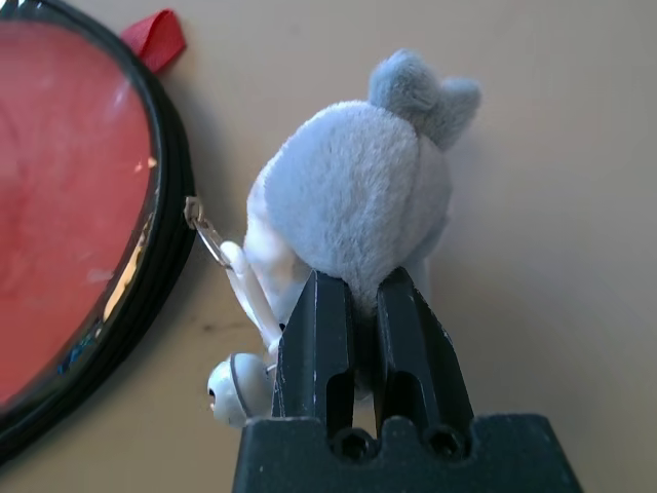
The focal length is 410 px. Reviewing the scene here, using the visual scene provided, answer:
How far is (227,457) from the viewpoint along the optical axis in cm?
13.8

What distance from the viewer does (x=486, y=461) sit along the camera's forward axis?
0.055 metres

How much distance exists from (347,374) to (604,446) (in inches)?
4.39

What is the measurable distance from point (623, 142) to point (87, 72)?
0.214m

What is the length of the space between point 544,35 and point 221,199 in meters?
0.144

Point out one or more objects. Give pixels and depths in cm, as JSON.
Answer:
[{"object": "grey plush keychain toy", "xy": [359, 174], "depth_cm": 10.0}]

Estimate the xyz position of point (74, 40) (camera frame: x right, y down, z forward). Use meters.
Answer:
(-0.106, -0.088, 0.170)

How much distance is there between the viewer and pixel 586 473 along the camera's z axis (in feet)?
0.429

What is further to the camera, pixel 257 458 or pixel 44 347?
pixel 44 347

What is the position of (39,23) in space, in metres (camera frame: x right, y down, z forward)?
(-0.124, -0.097, 0.175)

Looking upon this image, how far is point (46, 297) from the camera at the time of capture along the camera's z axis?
152mm

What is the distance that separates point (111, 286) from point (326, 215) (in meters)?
0.094

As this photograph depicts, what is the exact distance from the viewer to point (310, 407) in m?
0.072

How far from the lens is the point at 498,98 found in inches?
6.15

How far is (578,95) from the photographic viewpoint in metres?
0.154

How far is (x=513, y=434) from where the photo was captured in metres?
0.058

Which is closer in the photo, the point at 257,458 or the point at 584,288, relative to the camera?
the point at 257,458

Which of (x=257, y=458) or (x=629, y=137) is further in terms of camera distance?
(x=629, y=137)
